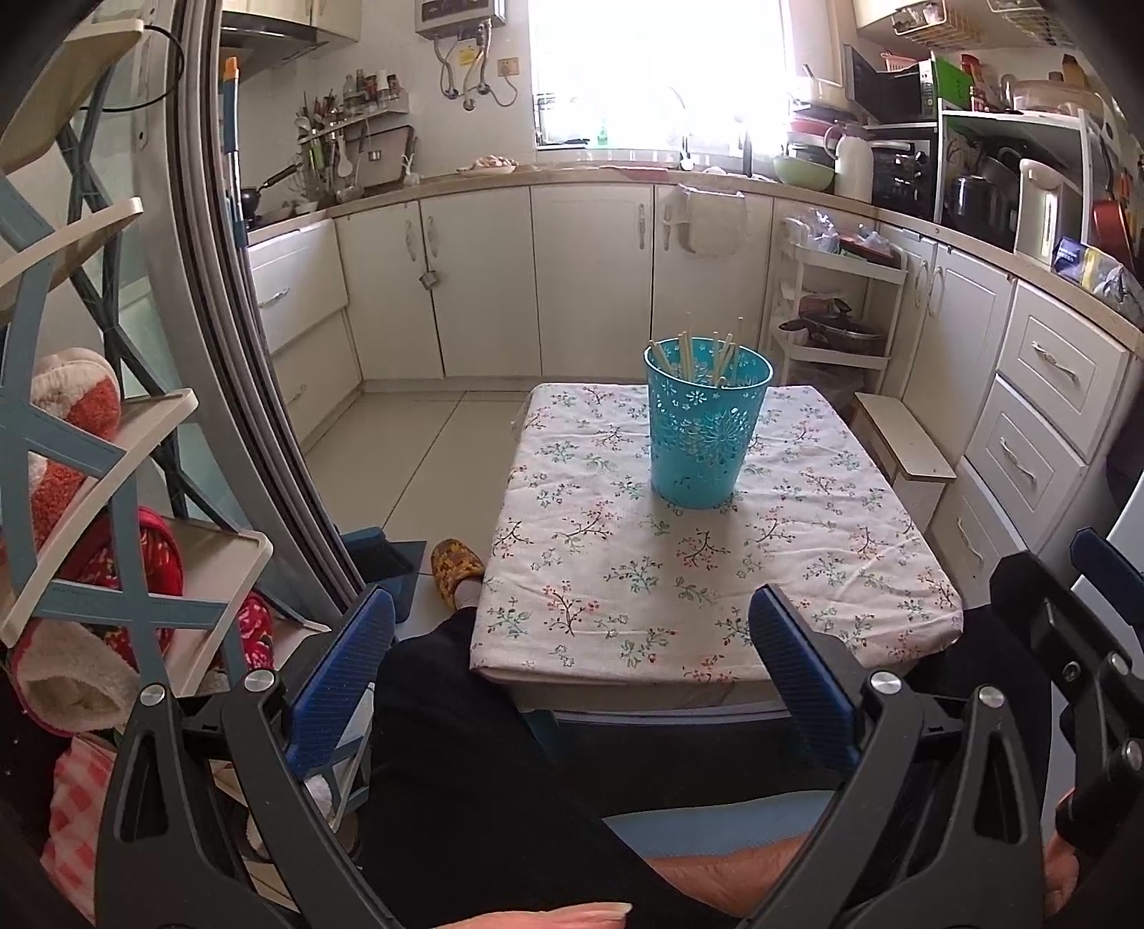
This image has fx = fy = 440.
width of the teal perforated cup in scene - 4.5 inches.
small table visible - Y.
